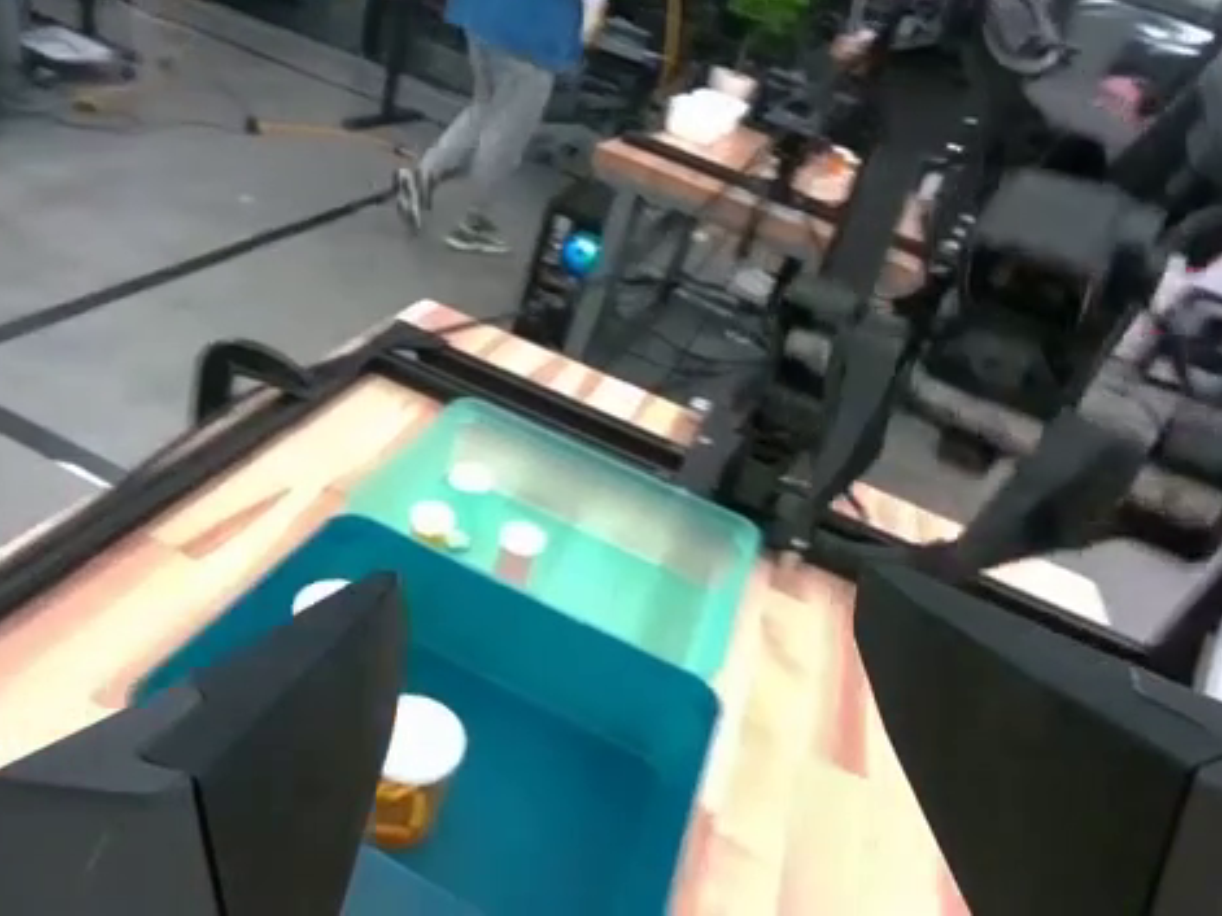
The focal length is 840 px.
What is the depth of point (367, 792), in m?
0.091
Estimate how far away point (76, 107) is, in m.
3.884
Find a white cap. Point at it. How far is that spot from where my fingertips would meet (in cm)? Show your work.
Where the fingertips would meet: pixel (628, 604), depth: about 11.0 cm
White cap: pixel (429, 735), depth: about 39.8 cm
Ahead = object depth - fingertip depth = 39.8 - 11.0 = 28.8 cm
Right of the fingertips: about -6.8 cm
Down from the fingertips: about 11.3 cm
Straight-line distance = sqrt(ahead^2 + right^2 + down^2) = sqrt(28.8^2 + (-6.8)^2 + 11.3^2) = 31.7 cm
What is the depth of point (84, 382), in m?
2.198
